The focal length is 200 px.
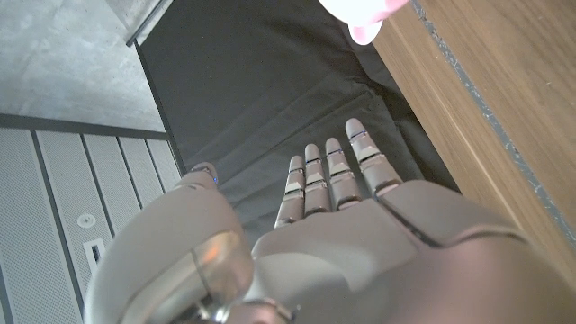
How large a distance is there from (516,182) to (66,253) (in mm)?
1633

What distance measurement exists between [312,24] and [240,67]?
277 millimetres

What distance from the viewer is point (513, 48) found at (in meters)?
0.184

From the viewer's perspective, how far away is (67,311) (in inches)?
36.56

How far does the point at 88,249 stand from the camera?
3.516 feet

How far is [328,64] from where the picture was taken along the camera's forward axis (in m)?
0.601

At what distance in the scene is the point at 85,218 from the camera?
3.670 ft

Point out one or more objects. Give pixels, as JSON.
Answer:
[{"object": "pink toy", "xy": [364, 13]}]

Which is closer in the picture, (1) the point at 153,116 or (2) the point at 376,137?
(2) the point at 376,137

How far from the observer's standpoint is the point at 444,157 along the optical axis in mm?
473

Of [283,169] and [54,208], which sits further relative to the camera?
[54,208]

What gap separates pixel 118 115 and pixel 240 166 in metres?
1.216

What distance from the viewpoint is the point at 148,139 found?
1611mm

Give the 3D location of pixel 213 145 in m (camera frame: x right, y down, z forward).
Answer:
(-0.273, -0.079, 0.783)

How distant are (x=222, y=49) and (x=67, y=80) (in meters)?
0.921

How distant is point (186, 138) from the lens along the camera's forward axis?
84.1 cm

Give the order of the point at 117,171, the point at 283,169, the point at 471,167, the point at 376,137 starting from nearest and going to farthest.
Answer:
the point at 471,167, the point at 376,137, the point at 283,169, the point at 117,171

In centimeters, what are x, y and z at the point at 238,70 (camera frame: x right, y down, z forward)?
(-16.2, -32.3, 72.7)
